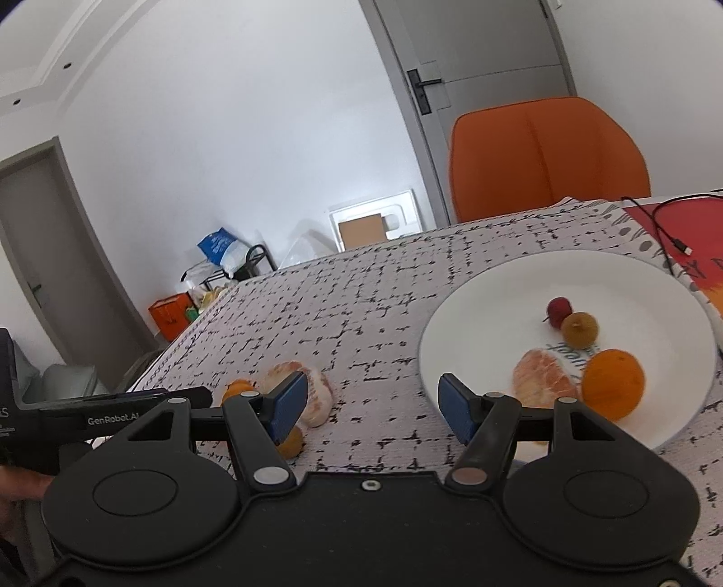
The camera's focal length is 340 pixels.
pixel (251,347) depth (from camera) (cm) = 34.6
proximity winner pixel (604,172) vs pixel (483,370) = pixel (483,370)
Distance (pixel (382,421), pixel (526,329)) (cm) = 11.9
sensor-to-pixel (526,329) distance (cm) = 22.2
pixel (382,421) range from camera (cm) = 20.7
